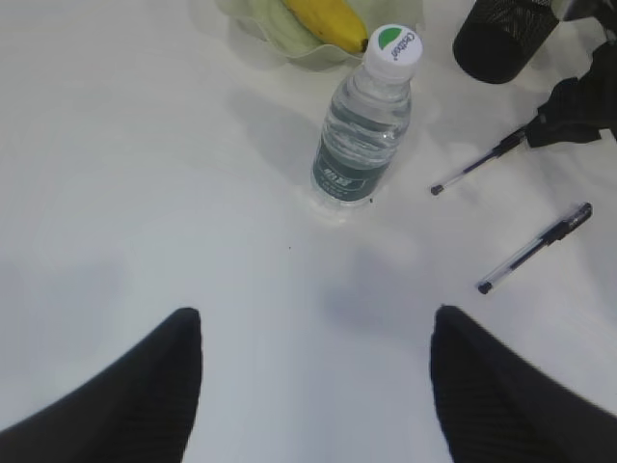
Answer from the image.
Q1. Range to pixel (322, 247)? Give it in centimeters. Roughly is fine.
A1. 41 centimeters

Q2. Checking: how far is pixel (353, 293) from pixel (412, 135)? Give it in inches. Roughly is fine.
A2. 7 inches

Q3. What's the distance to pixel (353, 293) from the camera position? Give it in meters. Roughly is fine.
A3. 0.40 meters

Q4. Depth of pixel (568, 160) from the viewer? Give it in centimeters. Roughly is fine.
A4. 48 centimeters

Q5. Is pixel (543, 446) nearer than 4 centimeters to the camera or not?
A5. no

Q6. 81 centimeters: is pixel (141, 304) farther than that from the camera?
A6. no

